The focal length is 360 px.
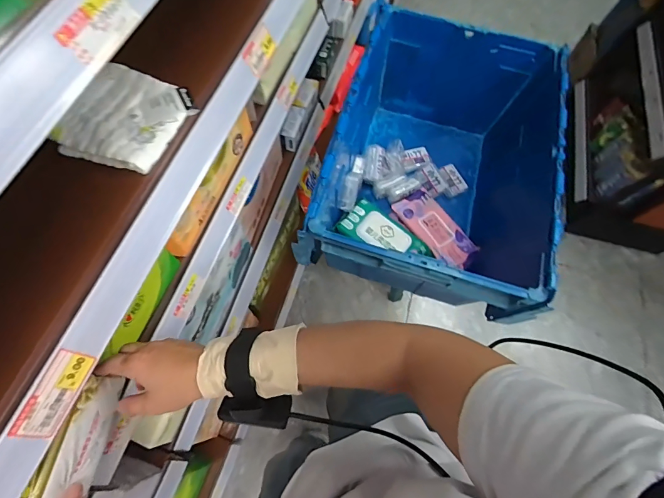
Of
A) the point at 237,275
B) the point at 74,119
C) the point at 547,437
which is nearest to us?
the point at 547,437

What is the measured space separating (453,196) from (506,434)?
0.830 meters

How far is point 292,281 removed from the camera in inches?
46.96

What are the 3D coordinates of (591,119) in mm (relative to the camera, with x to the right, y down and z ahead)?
(1107, -561, 1549)

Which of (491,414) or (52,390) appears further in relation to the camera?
(52,390)

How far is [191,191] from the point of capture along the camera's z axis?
397mm

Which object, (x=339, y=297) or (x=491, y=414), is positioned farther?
(x=339, y=297)

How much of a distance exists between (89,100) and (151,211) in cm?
16.0

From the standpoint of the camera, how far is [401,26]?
0.846m

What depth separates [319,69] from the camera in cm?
101.0

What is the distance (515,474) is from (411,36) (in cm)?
93.8

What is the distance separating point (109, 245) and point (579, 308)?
1513mm

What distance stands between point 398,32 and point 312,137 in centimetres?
34.0

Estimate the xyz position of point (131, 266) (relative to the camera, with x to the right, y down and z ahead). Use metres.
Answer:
(-0.204, 0.016, 0.359)

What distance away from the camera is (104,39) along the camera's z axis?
24.2 cm

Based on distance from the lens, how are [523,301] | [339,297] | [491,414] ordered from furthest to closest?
[339,297] > [523,301] > [491,414]

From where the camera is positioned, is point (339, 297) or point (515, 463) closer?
point (515, 463)

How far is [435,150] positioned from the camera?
3.564 ft

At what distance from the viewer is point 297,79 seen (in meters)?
0.704

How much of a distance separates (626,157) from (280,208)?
119.7 cm

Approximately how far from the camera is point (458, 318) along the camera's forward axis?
1.361 m

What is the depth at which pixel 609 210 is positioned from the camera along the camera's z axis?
4.393ft

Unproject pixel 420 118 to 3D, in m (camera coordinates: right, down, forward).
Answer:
(0.262, -0.392, 1.061)
